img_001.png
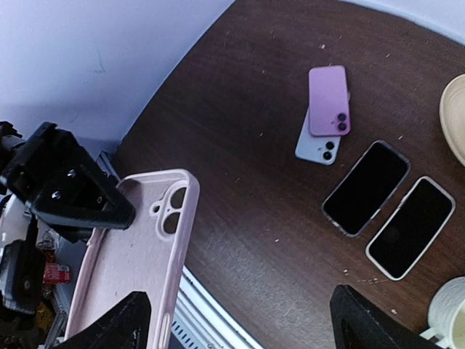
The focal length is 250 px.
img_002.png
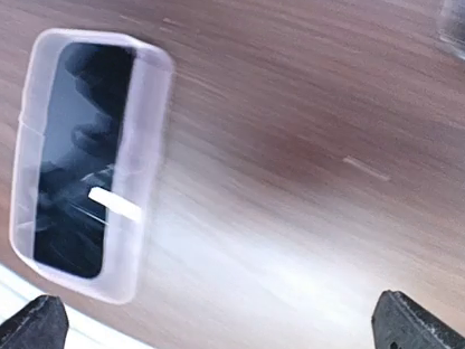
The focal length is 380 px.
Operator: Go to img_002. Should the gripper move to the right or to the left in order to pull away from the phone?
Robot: right
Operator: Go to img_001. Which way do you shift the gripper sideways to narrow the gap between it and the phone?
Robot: right
